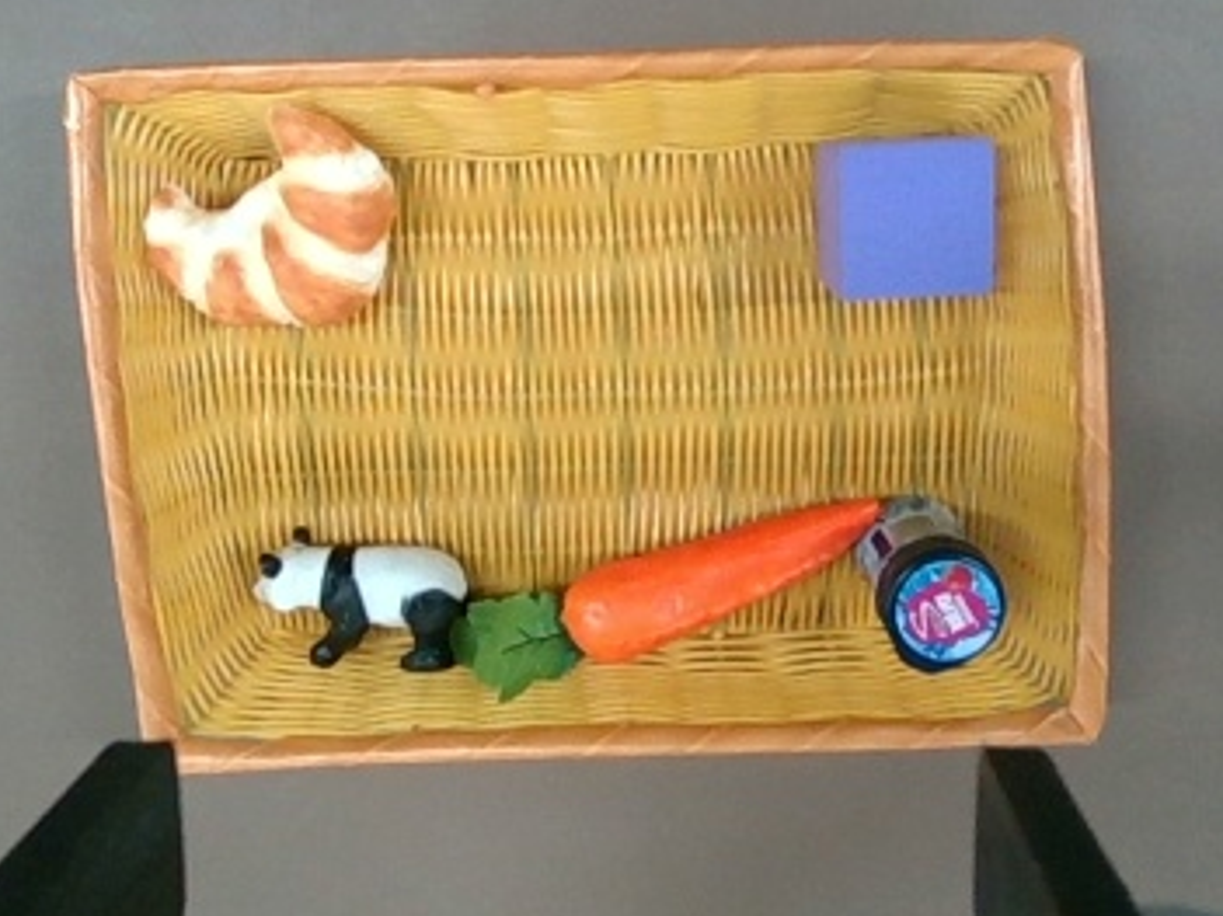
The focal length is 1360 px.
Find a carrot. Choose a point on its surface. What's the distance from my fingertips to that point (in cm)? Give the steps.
Where the fingertips would meet: at (577, 828), depth: about 16.4 cm
Carrot: at (639, 600), depth: about 57.0 cm
Ahead = object depth - fingertip depth = 57.0 - 16.4 = 40.6 cm
Right of the fingertips: about 0.0 cm
Down from the fingertips: about 5.7 cm
Straight-line distance = sqrt(ahead^2 + right^2 + down^2) = sqrt(40.6^2 + 0.0^2 + 5.7^2) = 41.0 cm
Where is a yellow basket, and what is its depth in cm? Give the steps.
Position in the image: (601, 363)
Opposite edges: (98, 421), (1101, 389)
Span in the image = sqrt((1101 - 98)^2 + (421 - 389)^2) = 1004 px
Real span: about 39.7 cm
Distance = focal length * real span / span in the image = 1360 * 39.7 / 1004 = 53.8 cm
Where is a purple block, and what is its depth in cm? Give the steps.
Position in the image: (904, 207)
Opposite edges: (905, 141), (905, 297)
Span in the image = 297 - 141 = 156 px
Real span: about 6.1 cm
Distance = focal length * real span / span in the image = 1360 * 6.1 / 156 = 53.2 cm
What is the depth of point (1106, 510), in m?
0.54
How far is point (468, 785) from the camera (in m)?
0.62
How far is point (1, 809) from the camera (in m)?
0.62
